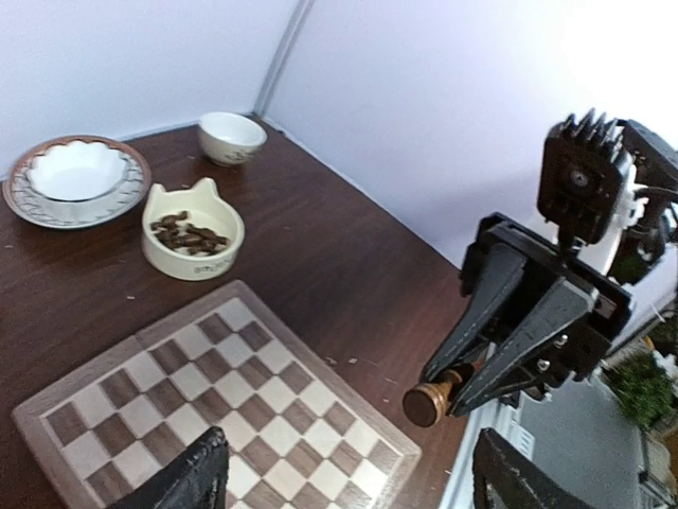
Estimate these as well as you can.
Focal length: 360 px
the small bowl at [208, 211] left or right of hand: left
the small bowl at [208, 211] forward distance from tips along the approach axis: 38.6cm
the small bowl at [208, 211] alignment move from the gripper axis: 19.8cm to the left / 3.7cm down
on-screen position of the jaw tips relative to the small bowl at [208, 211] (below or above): below
